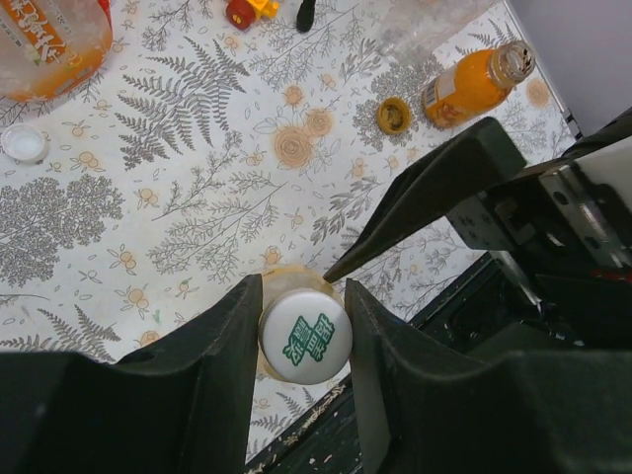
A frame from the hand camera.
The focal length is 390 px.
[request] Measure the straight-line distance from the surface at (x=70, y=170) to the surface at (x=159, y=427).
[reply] 355 mm
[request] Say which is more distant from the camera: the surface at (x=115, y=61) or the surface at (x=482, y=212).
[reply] the surface at (x=115, y=61)
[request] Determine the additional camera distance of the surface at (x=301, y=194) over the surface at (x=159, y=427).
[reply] 355 mm
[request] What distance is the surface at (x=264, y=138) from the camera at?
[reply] 399 mm
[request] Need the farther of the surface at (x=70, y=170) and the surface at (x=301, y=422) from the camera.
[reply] the surface at (x=301, y=422)
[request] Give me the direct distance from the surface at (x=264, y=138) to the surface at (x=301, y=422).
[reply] 301 mm
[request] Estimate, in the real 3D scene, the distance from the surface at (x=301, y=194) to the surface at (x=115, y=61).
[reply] 216 mm
